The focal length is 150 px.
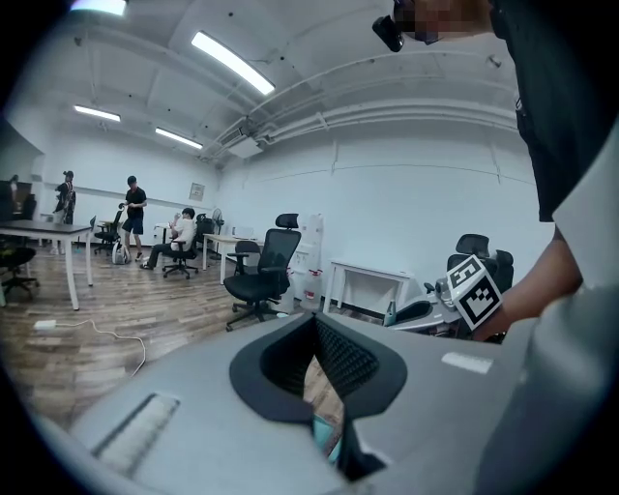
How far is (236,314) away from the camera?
1437 millimetres

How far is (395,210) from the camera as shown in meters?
1.73

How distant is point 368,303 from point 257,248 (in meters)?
1.83

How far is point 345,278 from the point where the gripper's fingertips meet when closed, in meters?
2.04

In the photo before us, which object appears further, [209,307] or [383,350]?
[209,307]

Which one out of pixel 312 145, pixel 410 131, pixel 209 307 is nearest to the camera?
pixel 209 307

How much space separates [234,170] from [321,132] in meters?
2.88

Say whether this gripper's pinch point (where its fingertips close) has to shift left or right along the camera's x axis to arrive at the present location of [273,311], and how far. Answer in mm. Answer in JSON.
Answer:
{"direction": "left", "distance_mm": 401}

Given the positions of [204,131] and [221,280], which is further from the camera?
[204,131]

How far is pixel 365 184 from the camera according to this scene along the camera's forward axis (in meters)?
1.93

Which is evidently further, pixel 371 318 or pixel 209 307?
pixel 371 318

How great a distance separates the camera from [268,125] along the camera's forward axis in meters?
2.25

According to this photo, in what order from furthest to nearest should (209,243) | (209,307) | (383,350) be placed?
(209,243)
(209,307)
(383,350)

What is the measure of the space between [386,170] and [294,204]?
158.9cm

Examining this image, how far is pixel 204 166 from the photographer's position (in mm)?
3780

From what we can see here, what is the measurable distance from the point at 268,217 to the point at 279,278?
6.470 feet

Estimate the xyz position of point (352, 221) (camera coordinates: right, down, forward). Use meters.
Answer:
(0.600, -0.341, 2.023)

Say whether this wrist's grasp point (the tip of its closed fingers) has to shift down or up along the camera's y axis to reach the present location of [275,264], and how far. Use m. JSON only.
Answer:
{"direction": "down", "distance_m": 0.146}

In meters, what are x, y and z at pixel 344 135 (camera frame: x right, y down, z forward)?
(0.584, -1.876, 2.110)

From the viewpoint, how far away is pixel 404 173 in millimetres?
1653

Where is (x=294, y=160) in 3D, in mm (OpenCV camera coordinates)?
(-314, -1669, 2625)

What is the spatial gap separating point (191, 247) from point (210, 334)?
1743mm

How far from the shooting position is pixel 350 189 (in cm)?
204.4

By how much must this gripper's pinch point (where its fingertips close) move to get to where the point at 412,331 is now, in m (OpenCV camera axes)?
(0.156, 0.084, 0.077)

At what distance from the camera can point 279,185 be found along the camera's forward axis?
9.153 ft

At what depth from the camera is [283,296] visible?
164.1 centimetres

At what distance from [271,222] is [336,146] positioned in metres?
1.85
